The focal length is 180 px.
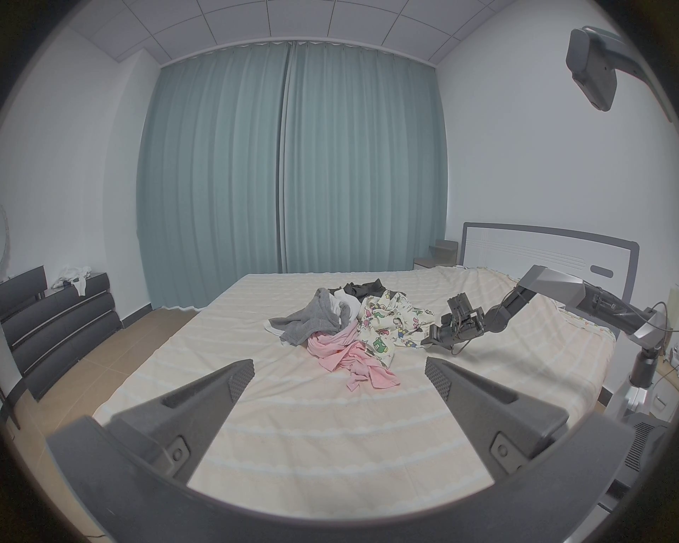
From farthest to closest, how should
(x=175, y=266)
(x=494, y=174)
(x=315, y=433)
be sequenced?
1. (x=175, y=266)
2. (x=494, y=174)
3. (x=315, y=433)

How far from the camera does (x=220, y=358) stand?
0.452m

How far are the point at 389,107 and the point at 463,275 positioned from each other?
174.8 cm

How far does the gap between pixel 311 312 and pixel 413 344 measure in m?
0.344

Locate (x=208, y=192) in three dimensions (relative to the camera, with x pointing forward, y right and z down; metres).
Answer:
(1.362, -1.171, -0.716)

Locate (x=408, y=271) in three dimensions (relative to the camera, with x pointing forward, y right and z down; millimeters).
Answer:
(1497, 603, 0)

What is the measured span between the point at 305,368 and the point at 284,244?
1299 mm

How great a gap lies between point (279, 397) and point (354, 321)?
0.307m

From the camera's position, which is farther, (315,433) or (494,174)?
(494,174)

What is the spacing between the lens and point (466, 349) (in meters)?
0.482

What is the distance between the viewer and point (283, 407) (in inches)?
12.80

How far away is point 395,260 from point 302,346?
4.895ft

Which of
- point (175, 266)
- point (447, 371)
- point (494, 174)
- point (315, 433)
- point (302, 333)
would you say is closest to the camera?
point (447, 371)

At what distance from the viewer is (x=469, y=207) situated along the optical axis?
146.9 cm

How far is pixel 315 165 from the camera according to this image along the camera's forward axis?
147.3cm

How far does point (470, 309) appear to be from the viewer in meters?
0.416

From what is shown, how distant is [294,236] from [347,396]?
142.2 cm

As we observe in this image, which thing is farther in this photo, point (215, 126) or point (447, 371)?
point (215, 126)

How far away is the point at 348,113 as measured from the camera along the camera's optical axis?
4.571ft

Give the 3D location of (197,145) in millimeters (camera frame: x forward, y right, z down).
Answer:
(1224, -1309, -1173)

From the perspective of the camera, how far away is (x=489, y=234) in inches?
49.31

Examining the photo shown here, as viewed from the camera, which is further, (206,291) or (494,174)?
(206,291)

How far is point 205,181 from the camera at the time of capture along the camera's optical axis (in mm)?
1333
